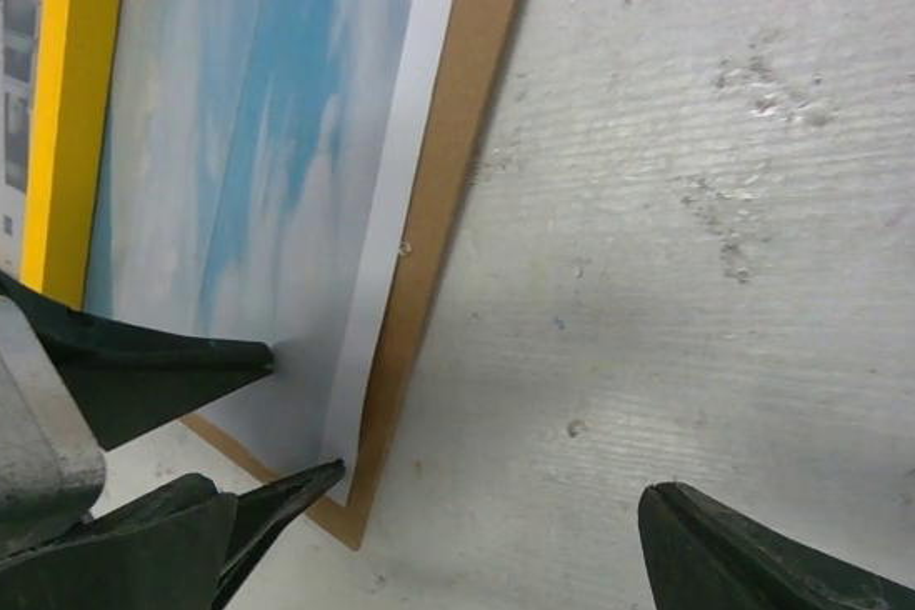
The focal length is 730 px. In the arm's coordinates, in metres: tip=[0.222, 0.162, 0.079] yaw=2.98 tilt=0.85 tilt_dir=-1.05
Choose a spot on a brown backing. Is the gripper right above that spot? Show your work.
Brown backing: pixel (439, 204)
Going straight down, the gripper lands at: (587, 409)
Error right in the image ≈ -0.051 m
Error up in the image ≈ 0.058 m
Image right, in the arm's axes = (cos(yaw), sin(yaw)) = (cos(2.98), sin(2.98)) = (-0.987, 0.161)
Image up, in the arm's axes = (-sin(yaw), cos(yaw)) = (-0.161, -0.987)
Move = error right × image right + error up × image up = -0.051 × (-0.987, 0.161) + 0.058 × (-0.161, -0.987) = (0.041, -0.065) m
Goal = tip + move = (0.222, 0.162) + (0.041, -0.065) = (0.263, 0.097) m
Length of the move = √(0.041² + (-0.065)²) = 0.077 m
Lined up (within 0.02 m)? 0.077 ≥ 0.02, so no
